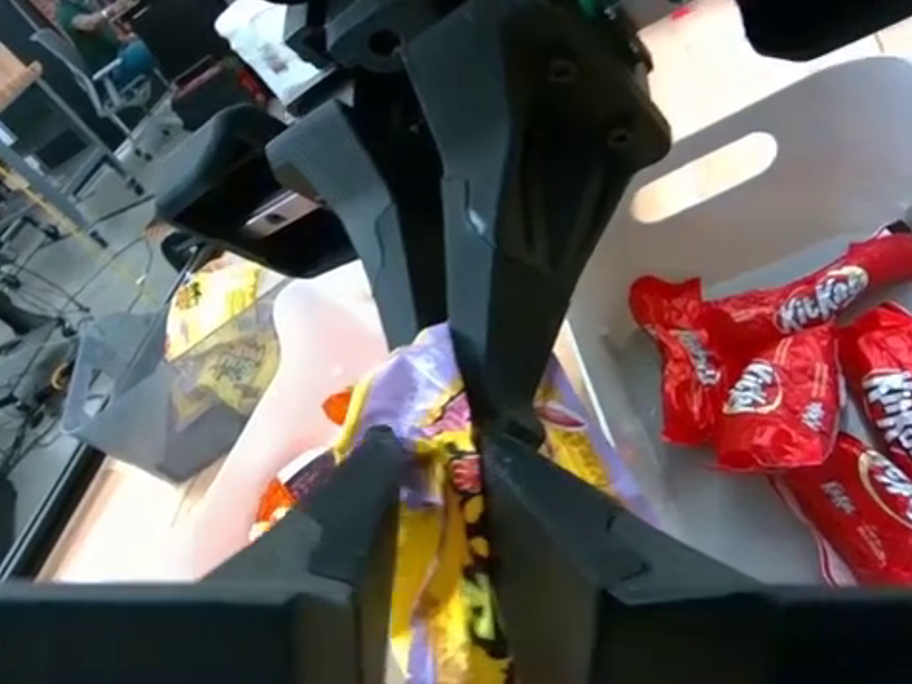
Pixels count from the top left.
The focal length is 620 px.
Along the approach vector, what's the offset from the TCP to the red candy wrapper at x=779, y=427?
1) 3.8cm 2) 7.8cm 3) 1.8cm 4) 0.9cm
2
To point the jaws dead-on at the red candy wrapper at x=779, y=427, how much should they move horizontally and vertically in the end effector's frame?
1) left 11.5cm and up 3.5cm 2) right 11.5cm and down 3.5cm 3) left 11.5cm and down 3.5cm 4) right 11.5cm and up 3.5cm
2
